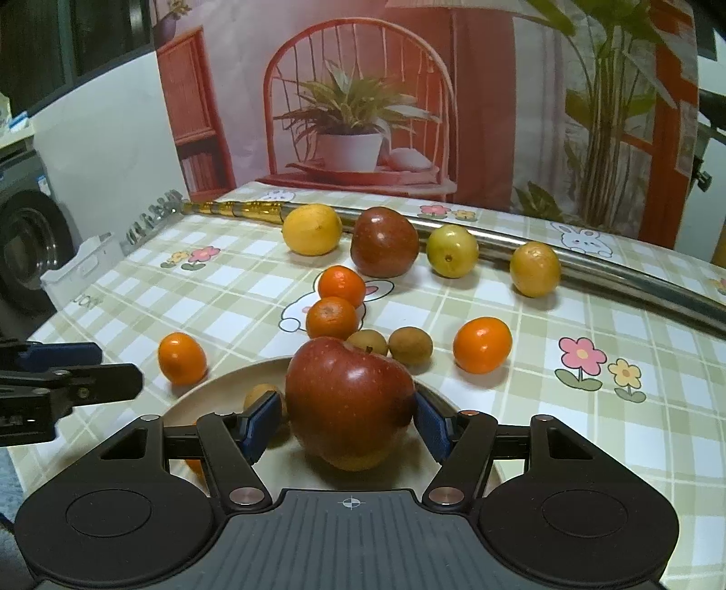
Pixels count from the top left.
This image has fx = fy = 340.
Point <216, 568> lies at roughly 38 mm from the camera.
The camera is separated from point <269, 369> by 203 mm.
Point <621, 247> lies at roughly 323 mm from the camera.
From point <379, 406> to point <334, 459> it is 28 mm.
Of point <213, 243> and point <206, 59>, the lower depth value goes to point <213, 243>.
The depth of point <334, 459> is 122 mm.
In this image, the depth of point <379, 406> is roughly 116 mm.
